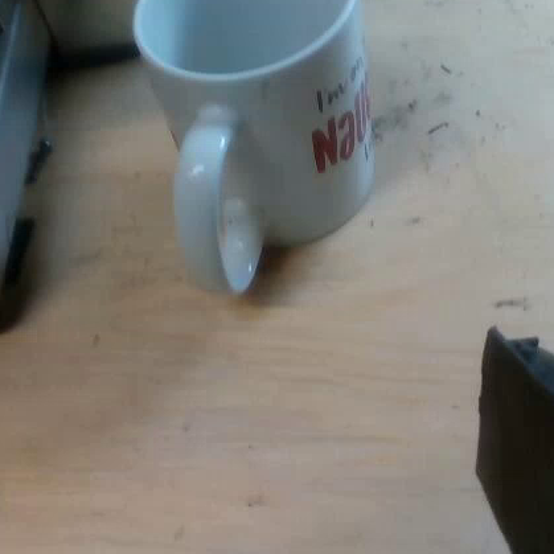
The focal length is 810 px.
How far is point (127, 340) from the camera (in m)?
0.330
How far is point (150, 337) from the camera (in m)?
0.329
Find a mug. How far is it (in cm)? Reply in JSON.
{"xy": [273, 91], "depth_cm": 27.0}
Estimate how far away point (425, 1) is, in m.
0.412
